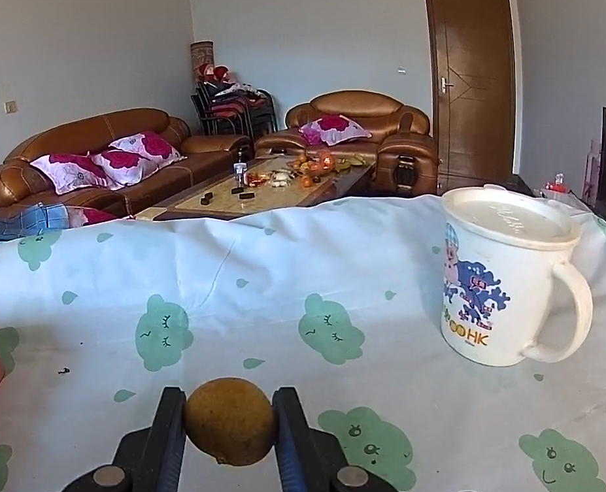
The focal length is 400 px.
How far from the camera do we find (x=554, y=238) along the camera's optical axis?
0.659 feet

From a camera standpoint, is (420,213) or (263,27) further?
(263,27)

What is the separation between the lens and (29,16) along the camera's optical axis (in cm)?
216.8

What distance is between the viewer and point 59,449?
0.173 meters

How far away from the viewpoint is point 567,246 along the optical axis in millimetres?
199

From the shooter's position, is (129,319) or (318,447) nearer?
(318,447)

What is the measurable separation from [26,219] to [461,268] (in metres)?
1.552

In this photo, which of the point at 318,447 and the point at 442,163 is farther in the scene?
the point at 442,163

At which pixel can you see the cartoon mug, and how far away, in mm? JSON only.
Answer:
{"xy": [505, 277], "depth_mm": 216}

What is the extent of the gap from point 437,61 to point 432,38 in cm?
25.4

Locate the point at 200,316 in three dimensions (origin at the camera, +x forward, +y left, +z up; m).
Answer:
(0.295, 0.078, -0.053)

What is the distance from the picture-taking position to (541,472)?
161 millimetres

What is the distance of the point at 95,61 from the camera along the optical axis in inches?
113.43

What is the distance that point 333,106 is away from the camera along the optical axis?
3755 millimetres

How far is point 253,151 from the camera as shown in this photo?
144.01 inches

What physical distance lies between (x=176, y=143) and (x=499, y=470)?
11.841 ft

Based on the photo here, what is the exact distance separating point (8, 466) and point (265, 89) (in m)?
4.470

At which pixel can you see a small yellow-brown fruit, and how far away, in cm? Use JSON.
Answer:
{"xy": [228, 429], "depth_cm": 9.6}

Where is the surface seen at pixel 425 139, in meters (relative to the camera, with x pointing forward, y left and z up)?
(3.349, -1.101, 0.942)

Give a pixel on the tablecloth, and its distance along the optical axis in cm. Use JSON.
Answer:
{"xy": [353, 264], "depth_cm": 31.7}
